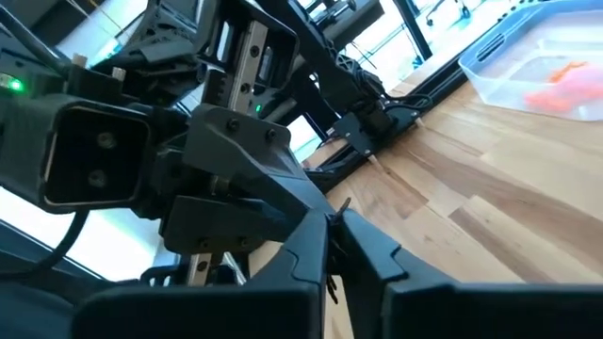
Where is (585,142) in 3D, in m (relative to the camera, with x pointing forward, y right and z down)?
(0.338, 0.311, -0.030)

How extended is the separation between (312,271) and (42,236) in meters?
3.23

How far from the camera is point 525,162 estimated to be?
368 mm

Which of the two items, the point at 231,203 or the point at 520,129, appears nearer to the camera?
the point at 231,203

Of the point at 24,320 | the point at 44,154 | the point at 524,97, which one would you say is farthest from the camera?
the point at 24,320

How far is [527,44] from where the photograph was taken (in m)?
0.53

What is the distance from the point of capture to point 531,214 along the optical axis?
1.048 ft

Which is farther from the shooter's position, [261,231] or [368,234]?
[261,231]

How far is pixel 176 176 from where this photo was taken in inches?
6.17

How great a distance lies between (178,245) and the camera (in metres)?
0.15

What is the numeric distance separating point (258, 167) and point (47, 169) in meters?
0.09

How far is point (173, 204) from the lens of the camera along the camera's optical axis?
143 mm

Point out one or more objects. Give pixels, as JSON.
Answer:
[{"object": "spider", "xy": [345, 201]}]

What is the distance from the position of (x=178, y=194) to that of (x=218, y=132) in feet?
0.14

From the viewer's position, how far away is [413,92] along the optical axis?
0.61 m

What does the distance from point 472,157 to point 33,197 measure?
459 mm

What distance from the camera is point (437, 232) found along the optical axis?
0.38 meters

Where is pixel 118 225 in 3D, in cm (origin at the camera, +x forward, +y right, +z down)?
(324.3, -202.6, 60.3)
